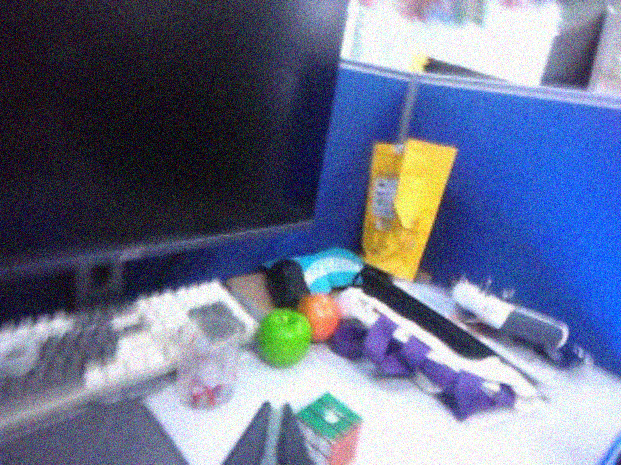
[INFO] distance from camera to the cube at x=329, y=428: 0.464 meters
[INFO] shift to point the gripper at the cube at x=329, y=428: right 0.018 meters; down 0.325 meters
